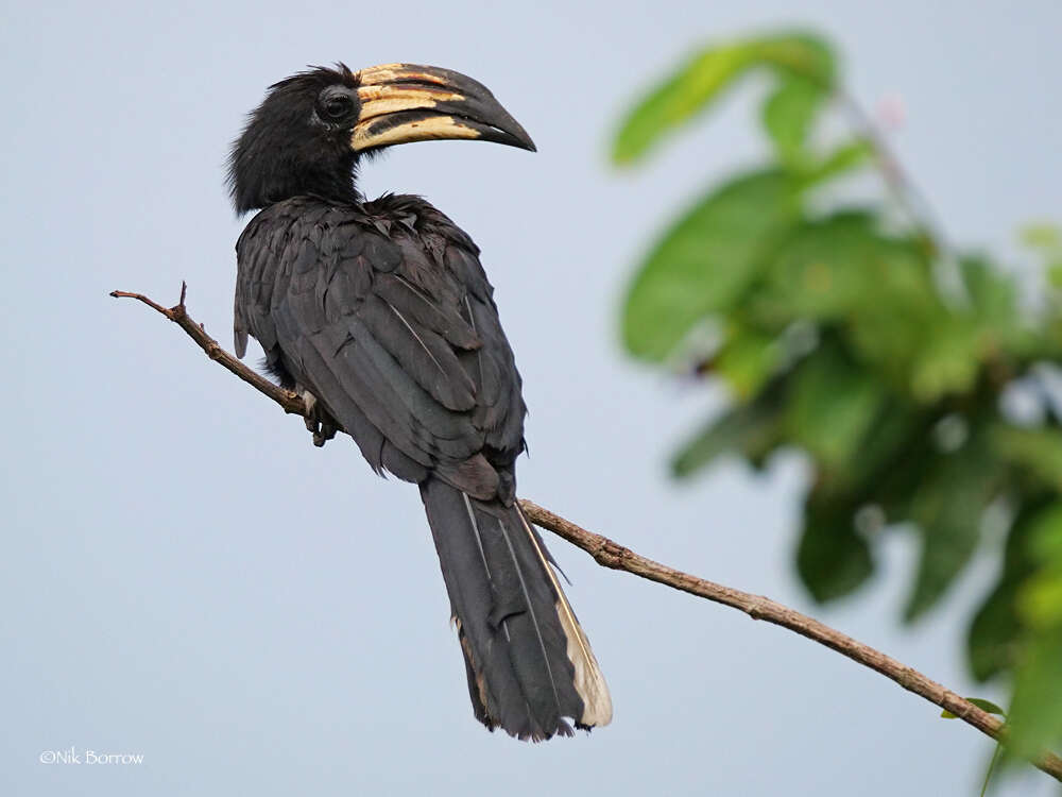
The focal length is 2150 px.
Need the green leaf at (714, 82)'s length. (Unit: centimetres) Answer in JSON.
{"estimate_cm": 10.0}
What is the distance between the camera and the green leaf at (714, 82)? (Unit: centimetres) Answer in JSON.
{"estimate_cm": 95.0}
